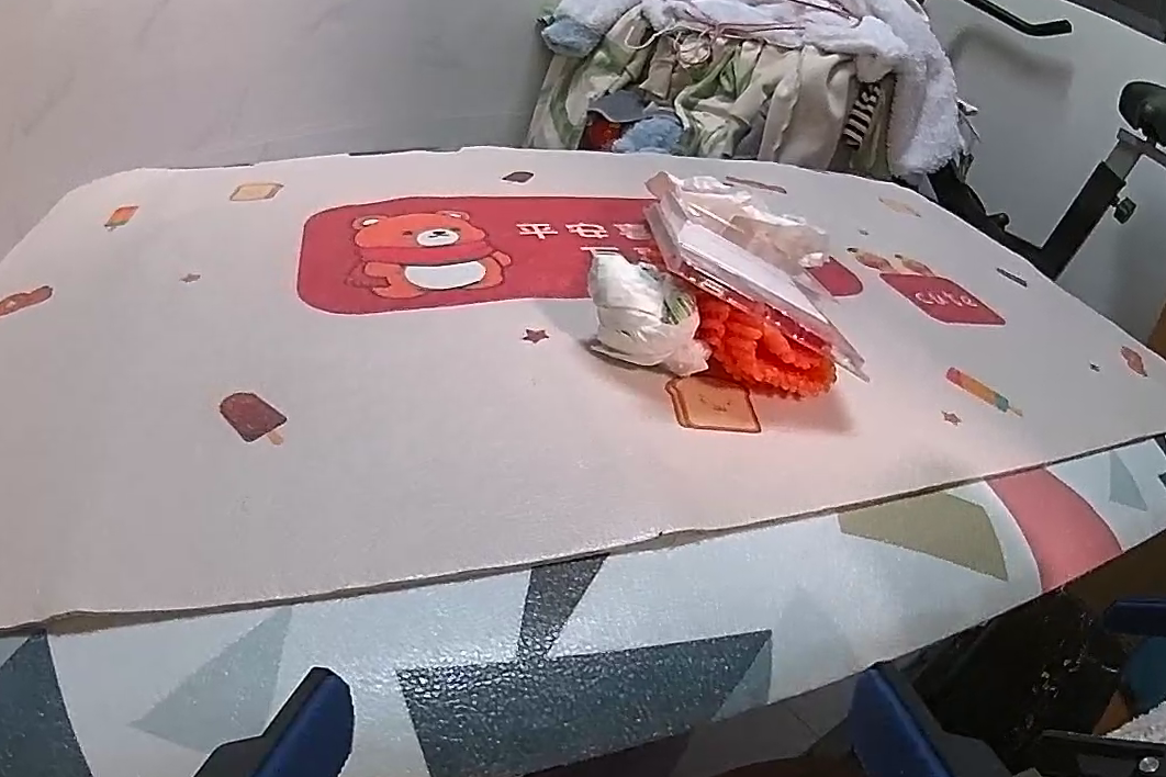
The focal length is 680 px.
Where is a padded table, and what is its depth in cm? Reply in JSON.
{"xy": [273, 457], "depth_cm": 24.0}
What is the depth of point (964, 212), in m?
1.03
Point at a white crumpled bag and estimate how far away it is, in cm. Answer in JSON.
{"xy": [641, 308], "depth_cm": 28.9}
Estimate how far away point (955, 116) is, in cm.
88.0
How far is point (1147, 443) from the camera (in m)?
0.36
